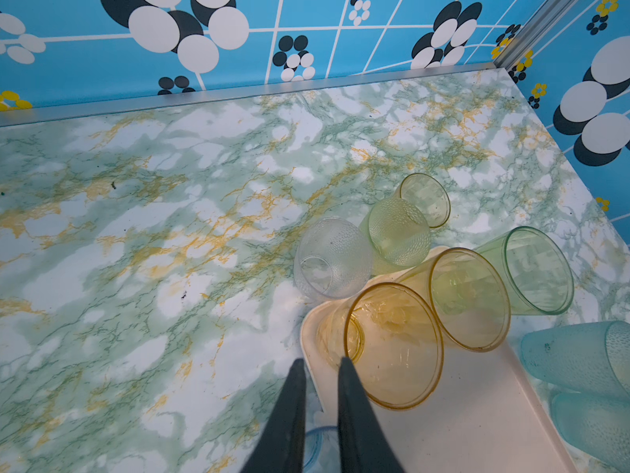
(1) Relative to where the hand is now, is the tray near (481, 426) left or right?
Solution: Right.
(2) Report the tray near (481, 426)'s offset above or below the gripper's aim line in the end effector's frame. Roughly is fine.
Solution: Down 28 centimeters.
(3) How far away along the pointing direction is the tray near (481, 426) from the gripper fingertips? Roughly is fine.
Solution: Around 13 centimeters.
